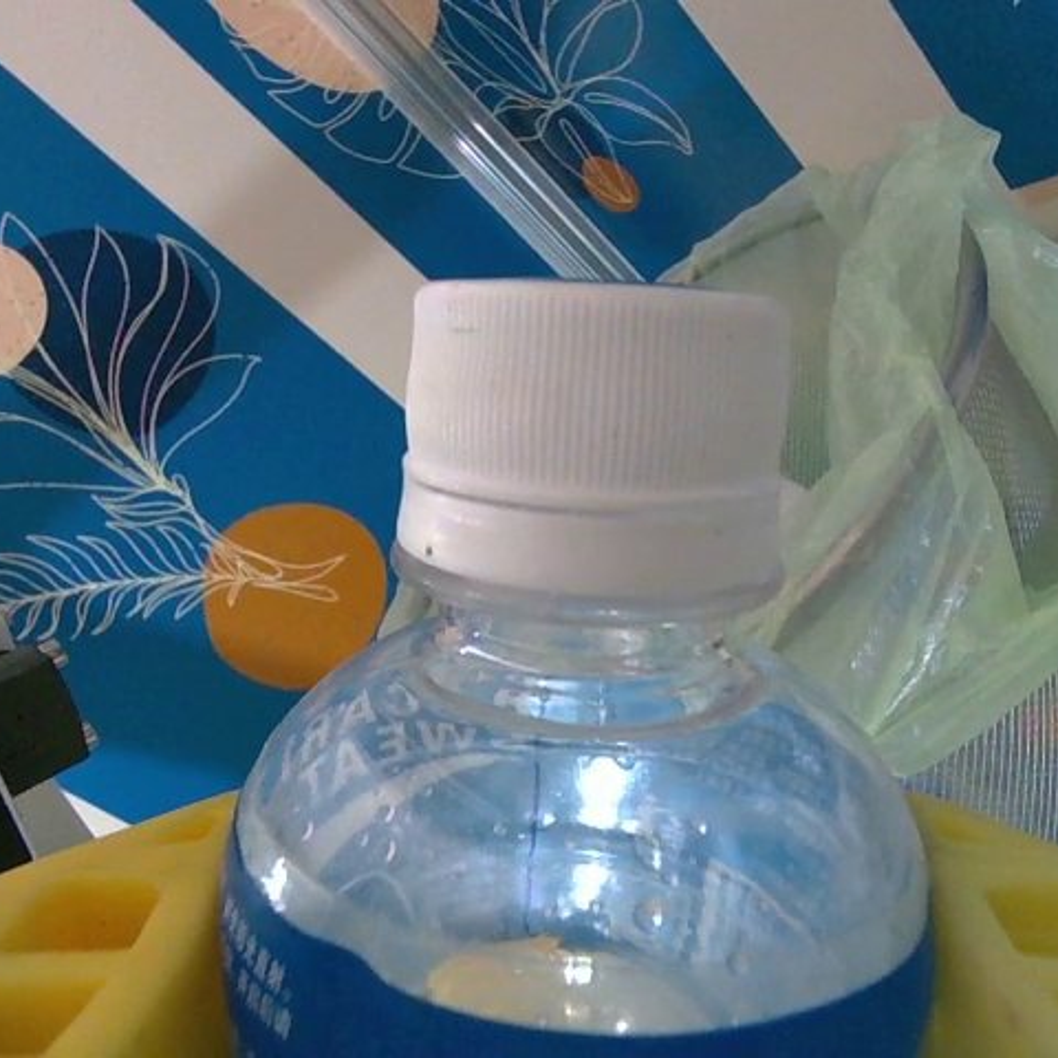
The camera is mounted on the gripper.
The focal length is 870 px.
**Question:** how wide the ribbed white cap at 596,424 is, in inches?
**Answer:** Close to 1.3in.

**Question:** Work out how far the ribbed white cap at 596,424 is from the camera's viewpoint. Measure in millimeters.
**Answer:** The depth is 68mm.

